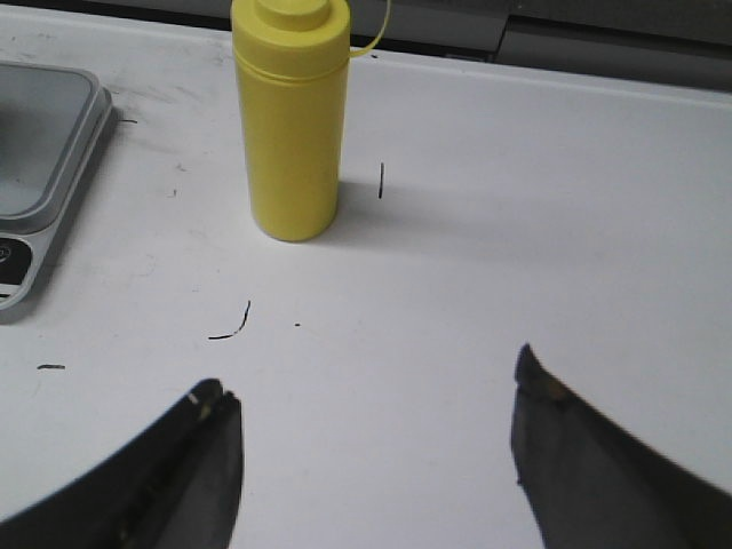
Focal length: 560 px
1. Give the vector from the gripper fingertips to the bottle in millimetres, in the camera frame with x right, y down, z forward.
(-37, -137, 157)
